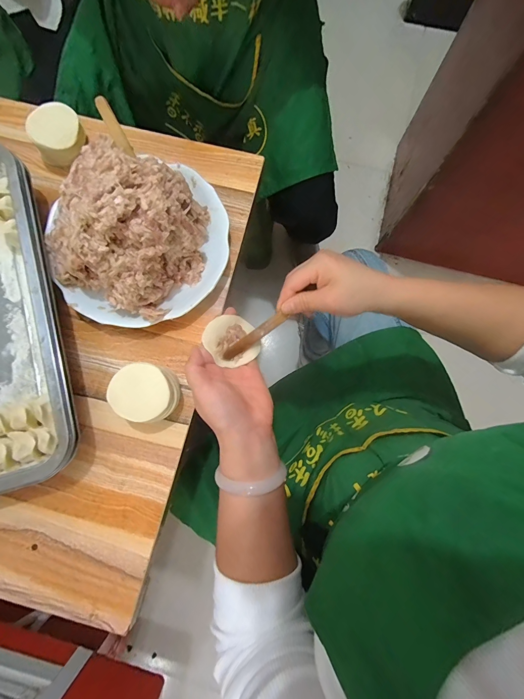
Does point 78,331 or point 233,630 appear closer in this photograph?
point 233,630

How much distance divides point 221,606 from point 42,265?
39.5cm

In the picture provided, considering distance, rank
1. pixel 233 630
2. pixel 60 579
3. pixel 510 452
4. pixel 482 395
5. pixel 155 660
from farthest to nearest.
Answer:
pixel 155 660 → pixel 482 395 → pixel 60 579 → pixel 233 630 → pixel 510 452

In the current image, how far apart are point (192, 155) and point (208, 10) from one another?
257mm

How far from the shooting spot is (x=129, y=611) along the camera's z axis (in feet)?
1.071

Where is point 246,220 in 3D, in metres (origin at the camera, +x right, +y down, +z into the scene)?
(-0.021, -0.175, 0.405)

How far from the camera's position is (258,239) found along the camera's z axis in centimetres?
104.8

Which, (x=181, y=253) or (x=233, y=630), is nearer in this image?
(x=233, y=630)

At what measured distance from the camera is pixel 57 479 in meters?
0.344

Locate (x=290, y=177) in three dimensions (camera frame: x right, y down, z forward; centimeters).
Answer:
(5.7, -35.4, 61.3)

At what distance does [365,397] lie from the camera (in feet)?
1.655

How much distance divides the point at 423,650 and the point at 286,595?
0.534 feet

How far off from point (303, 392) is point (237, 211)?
1.138ft

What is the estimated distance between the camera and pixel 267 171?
0.615 meters

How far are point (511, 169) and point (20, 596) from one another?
3.589 ft

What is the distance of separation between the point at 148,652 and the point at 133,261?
133.0cm

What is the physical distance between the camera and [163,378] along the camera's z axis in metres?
0.322

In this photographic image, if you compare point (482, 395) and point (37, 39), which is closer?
point (482, 395)

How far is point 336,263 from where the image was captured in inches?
11.47

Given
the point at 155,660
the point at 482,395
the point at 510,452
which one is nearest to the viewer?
the point at 510,452

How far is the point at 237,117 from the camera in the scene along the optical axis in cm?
58.9

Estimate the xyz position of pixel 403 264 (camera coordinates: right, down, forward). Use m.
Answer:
(0.524, -0.315, 1.105)

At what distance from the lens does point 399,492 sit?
225 mm
